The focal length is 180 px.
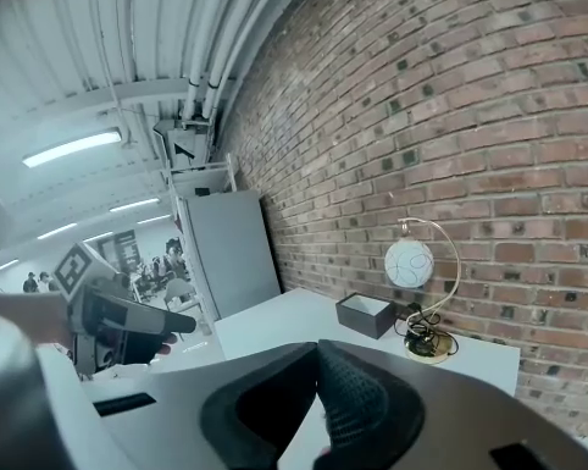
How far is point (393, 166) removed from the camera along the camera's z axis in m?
0.52

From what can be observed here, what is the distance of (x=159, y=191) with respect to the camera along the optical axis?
4.28 m

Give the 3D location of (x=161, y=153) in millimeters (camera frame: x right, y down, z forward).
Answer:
(-1965, -1208, 2366)

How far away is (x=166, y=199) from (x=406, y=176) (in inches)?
222.72

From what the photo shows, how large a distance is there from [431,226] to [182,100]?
2.71 m

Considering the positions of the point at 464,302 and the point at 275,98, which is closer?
the point at 464,302

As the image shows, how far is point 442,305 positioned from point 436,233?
0.786 feet

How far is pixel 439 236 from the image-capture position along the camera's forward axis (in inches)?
17.16

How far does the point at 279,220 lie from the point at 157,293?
18.933ft

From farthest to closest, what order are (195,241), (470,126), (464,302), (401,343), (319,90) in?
(195,241), (319,90), (401,343), (464,302), (470,126)

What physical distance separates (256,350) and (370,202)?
0.72 m

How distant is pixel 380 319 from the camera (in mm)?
540

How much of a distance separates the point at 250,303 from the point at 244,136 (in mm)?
1396

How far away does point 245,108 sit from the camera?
4.673ft

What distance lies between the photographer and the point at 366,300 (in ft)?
2.26

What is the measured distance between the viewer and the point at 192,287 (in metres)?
2.58

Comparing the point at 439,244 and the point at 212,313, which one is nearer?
the point at 439,244

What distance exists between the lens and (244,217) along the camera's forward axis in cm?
129.9

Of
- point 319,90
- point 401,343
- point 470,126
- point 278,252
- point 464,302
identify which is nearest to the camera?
point 470,126

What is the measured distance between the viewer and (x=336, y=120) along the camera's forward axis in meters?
0.68

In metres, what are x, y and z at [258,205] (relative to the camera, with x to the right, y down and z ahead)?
(-0.266, -0.215, 1.354)

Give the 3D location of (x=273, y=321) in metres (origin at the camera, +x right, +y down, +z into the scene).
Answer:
(-0.107, 0.426, 0.856)

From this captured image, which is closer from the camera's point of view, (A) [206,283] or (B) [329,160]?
(B) [329,160]
